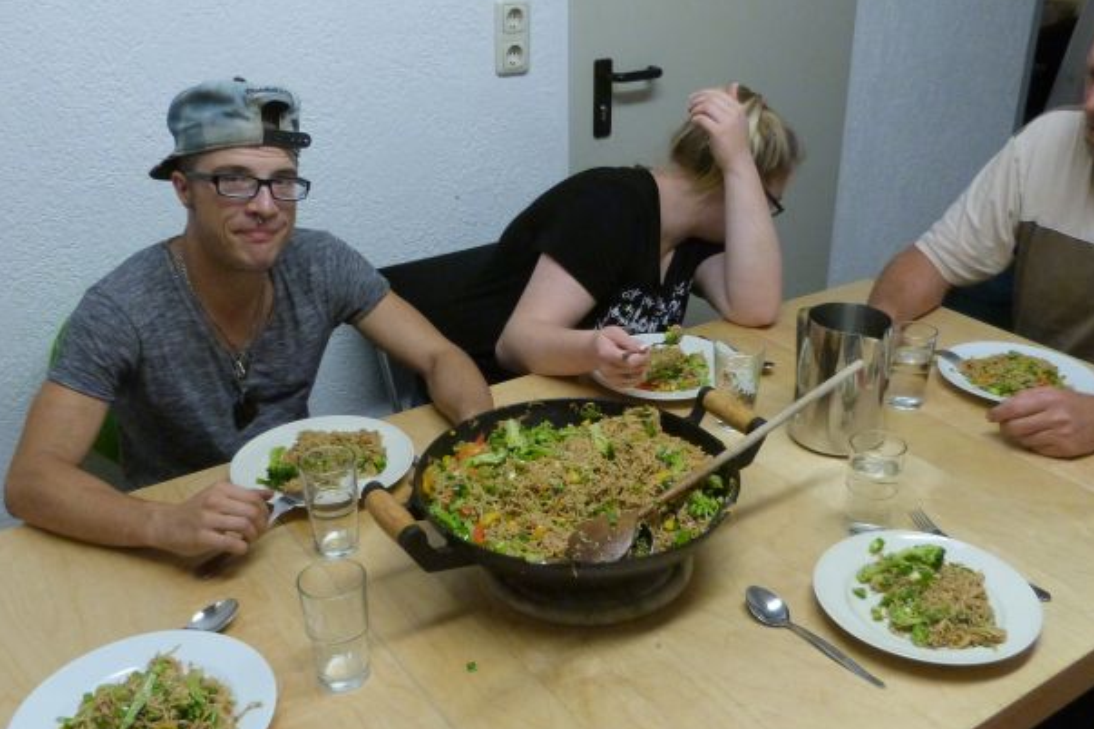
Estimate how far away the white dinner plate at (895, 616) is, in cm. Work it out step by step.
Opposite edges: (810, 580), (1044, 618)
Actual size across the view: about 26.8 cm
Size in pixels = sqrt((1044 - 810)^2 + (618 - 580)^2) = 237 px
Focal length: about 1050 px
Distance from the camera = focal length * actual size / size in pixels = 1050 * 26.8 / 237 = 118.7 cm
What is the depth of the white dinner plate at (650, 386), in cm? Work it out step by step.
Opposite edges: (591, 375), (716, 375)
Actual size across the view: about 20.2 cm
Size in pixels = 716 - 591 = 125 px
Distance from the camera = focal length * actual size / size in pixels = 1050 * 20.2 / 125 = 169.7 cm
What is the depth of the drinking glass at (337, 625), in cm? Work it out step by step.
Opposite edges: (330, 559), (336, 692)
Actual size across the view: about 13.3 cm
Size in pixels = sqrt((336 - 330)^2 + (692 - 559)^2) = 133 px
Distance from the camera = focal length * actual size / size in pixels = 1050 * 13.3 / 133 = 105.0 cm
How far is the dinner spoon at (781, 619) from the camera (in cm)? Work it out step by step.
Opposite edges: (745, 593), (884, 686)
Actual size across the view: about 18.1 cm
Size in pixels = sqrt((884 - 745)^2 + (686 - 593)^2) = 167 px
Distance from the camera = focal length * actual size / size in pixels = 1050 * 18.1 / 167 = 113.8 cm
